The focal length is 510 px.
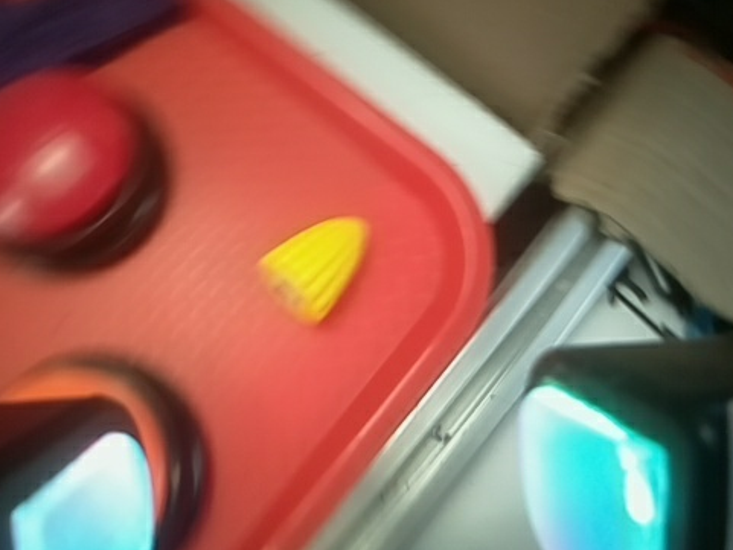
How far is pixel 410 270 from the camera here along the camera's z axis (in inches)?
8.55

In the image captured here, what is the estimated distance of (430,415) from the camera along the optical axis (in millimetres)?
193

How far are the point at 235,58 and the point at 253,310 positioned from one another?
4.89 inches

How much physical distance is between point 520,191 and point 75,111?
0.194 meters

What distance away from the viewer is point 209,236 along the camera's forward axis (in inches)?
8.36

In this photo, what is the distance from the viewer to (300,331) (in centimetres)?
20.7

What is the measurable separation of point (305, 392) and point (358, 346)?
28 millimetres

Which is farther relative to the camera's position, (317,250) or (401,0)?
(401,0)

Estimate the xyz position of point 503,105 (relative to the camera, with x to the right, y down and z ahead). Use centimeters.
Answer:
(6.7, -8.1, 24.1)

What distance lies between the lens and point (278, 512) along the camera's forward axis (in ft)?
0.608

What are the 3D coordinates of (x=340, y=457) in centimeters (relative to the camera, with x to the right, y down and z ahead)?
(-0.9, 6.7, 18.5)

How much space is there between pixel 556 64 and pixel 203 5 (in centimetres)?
16.6

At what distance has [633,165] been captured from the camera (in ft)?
0.708

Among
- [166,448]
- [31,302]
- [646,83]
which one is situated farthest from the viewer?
[646,83]

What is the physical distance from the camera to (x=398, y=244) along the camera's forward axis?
0.220 meters

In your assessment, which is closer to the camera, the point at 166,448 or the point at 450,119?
the point at 166,448

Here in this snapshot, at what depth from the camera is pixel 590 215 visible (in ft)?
0.690

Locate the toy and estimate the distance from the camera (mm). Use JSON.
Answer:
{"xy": [317, 267], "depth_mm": 188}
